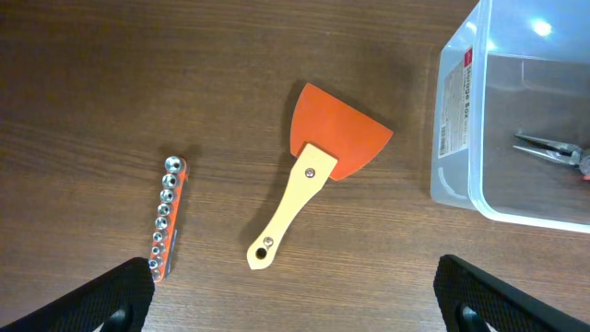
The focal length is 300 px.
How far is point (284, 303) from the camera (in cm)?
28.7
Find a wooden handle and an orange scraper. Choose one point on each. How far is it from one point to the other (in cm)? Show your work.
Wooden handle: at (314, 166), depth ≈ 28.5 cm
Orange scraper: at (338, 138), depth ≈ 29.1 cm
Difference across the image ≈ 3.6 cm
Depth difference = 29.1 - 28.5 = 0.6 cm
Total distance = sqrt(difference across the image^2 + depth difference^2) = sqrt(3.6^2 + 0.6^2) = 3.6 cm
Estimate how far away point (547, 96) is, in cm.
30.6
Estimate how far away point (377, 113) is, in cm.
30.7
